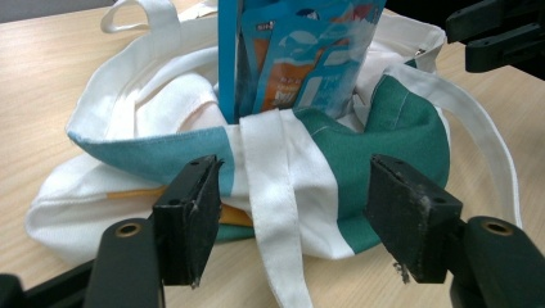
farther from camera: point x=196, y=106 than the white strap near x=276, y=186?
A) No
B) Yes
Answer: B
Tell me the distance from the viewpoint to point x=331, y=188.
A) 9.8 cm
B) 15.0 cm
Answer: B
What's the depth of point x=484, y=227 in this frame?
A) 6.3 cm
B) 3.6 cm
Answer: A
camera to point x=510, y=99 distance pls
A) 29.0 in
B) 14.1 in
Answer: B
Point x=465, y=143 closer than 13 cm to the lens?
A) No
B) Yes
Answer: A
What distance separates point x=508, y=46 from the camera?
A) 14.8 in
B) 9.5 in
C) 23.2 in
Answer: B
